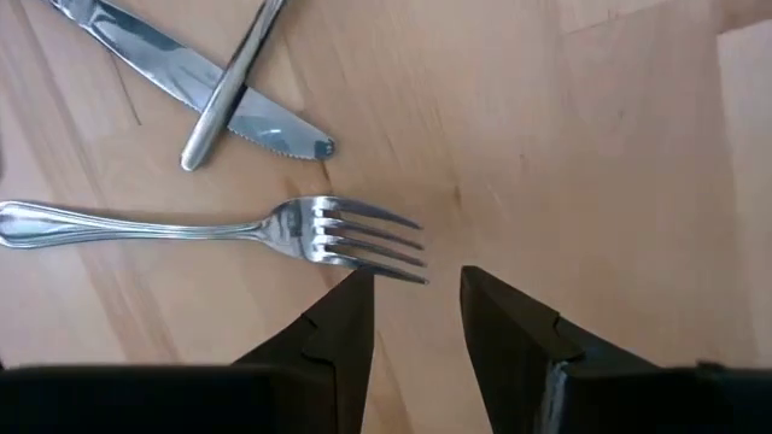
hand right of the knife located at (181, 71)?

yep

If we drive the gripper forward 80 millimetres, do the fingertips go past the point where they'd be even with the silver fork located at (302, 230)?

yep

Which side of the image would the silver fork located at (302, 230) move toward on its way to the knife located at (181, 71), the left or the right?

left

Toward the silver fork located at (302, 230), does the knife located at (181, 71) need to move up or down in the image?

down

